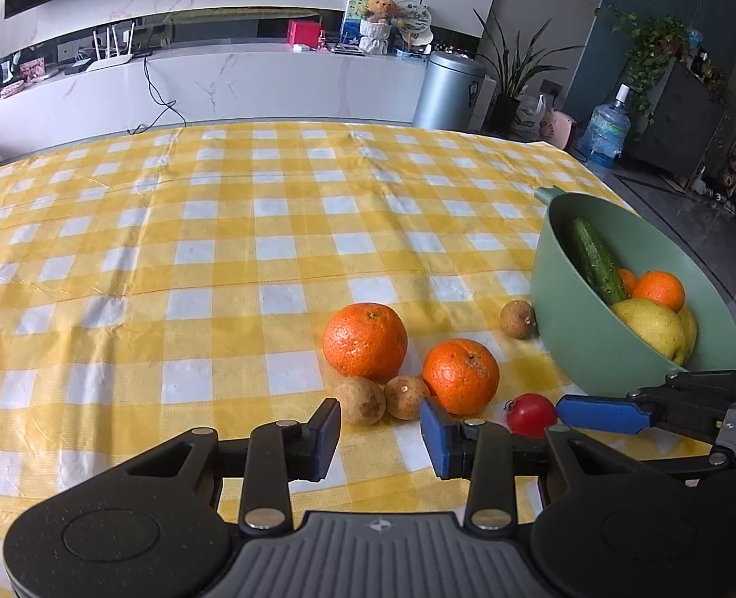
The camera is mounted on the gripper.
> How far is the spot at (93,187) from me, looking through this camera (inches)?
12 in
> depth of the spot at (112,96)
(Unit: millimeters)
1157 mm
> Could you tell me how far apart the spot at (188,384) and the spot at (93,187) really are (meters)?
0.27 m
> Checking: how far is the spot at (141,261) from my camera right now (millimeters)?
252 mm
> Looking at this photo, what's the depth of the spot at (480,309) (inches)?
11 in
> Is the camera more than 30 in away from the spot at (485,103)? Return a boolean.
true
